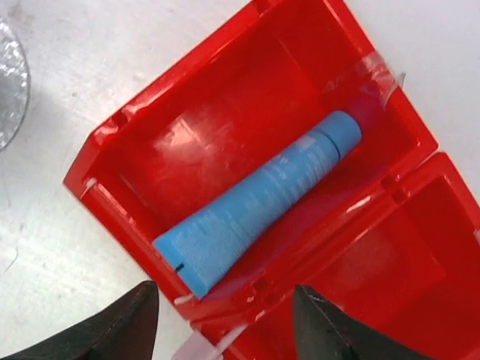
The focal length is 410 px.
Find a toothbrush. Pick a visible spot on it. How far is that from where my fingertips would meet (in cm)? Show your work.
Where the fingertips would meet: at (223, 291), depth ≈ 14.9 cm
Toothbrush: at (199, 358), depth ≈ 24.5 cm
Forward = object depth − fingertip depth = 24.5 − 14.9 = 9.6 cm
Right of the fingertips ≈ -1.6 cm
Down from the fingertips ≈ 5.3 cm
Straight-line distance = √(forward² + right² + down²) = √(9.6² + (-1.6)² + 5.3²) = 11.1 cm
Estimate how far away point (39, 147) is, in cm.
27.1
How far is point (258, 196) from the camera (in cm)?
24.8
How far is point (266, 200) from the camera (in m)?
0.248
